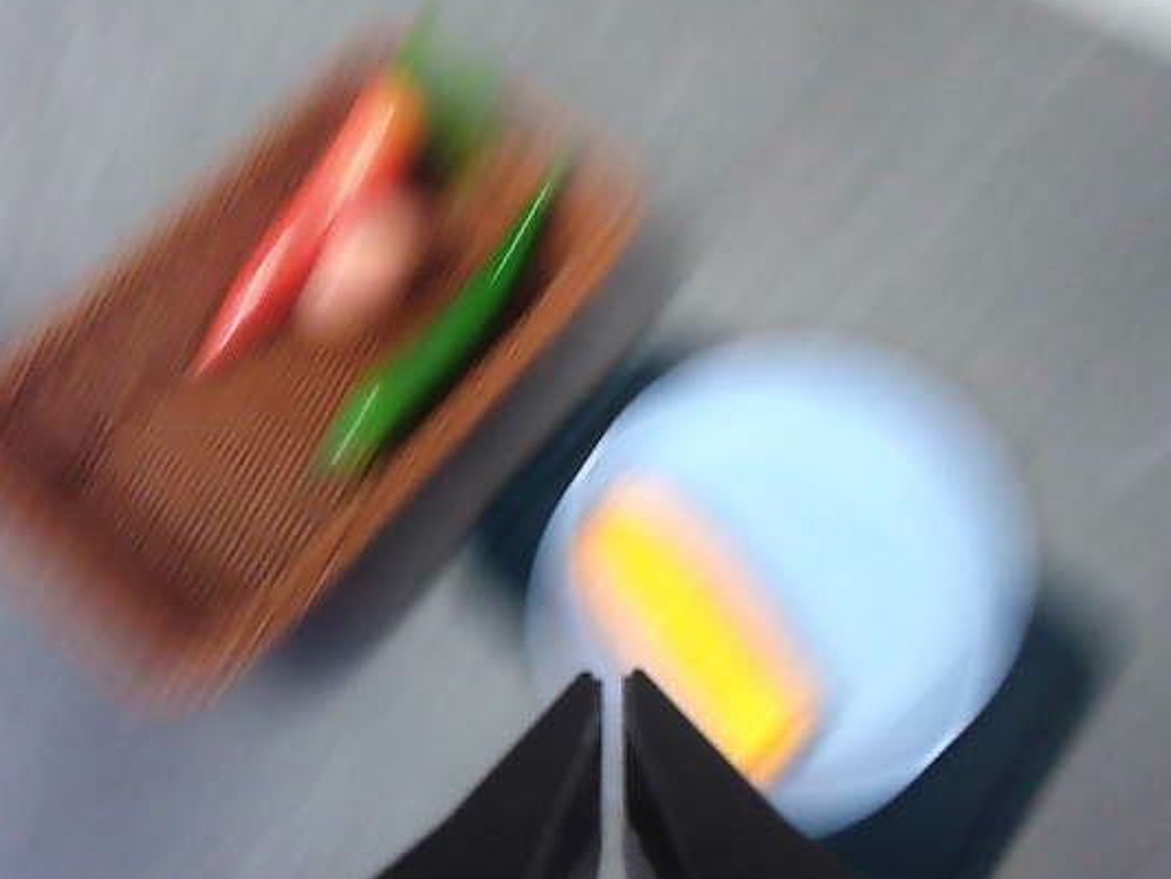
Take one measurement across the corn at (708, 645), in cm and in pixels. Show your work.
True size: about 13.6 cm
Endpoints: (591, 512), (797, 747)
Apparent size = sqrt((797 - 591)^2 + (747 - 512)^2) = 313 px
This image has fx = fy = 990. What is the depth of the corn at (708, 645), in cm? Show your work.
Depth = focal length * true size / apparent size = 990 * 13.6 / 313 = 43.0 cm
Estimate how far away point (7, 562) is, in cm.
48.5
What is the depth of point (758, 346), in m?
0.543
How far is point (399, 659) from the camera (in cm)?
45.5
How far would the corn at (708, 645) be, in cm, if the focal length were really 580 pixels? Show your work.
Depth = focal length * true size / apparent size = 580 * 13.6 / 313 = 25.2 cm
